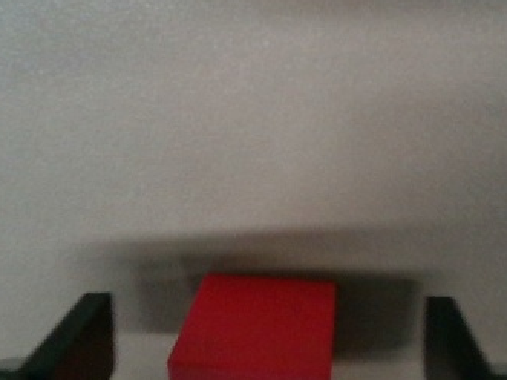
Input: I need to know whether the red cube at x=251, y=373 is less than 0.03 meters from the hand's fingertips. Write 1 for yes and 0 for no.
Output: 0
